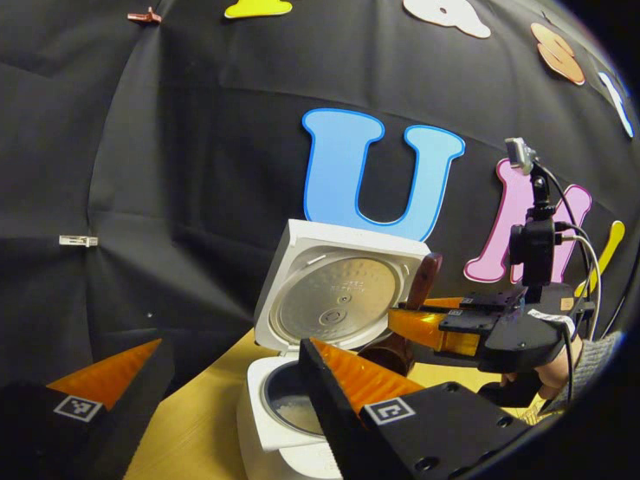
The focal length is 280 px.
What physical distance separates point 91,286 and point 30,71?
1.958 feet

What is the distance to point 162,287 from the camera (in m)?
0.636

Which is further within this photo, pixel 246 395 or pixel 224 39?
pixel 224 39

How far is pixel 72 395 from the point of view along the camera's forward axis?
5.6cm

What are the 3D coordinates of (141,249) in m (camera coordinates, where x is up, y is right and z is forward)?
(-0.034, -0.436, 0.581)

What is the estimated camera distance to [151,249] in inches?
23.69

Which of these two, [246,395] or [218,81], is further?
[218,81]

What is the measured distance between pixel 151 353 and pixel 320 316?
33.0cm

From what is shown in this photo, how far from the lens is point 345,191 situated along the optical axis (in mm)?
564

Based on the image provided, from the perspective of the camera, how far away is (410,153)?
1.732 ft

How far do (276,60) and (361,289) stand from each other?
22.01 inches

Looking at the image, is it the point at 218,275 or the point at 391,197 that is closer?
the point at 391,197

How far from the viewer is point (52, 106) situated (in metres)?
0.291

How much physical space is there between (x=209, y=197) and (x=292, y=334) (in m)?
0.401

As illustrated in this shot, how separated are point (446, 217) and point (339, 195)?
24.2 cm

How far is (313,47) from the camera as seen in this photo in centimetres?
48.0

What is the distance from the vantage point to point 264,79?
508 mm

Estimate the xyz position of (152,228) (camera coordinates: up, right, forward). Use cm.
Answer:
(2.8, -41.1, 59.5)

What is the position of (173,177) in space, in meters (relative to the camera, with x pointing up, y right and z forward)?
(0.174, -0.350, 0.586)

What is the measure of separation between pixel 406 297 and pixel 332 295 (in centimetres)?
13.8

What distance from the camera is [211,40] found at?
0.480 metres
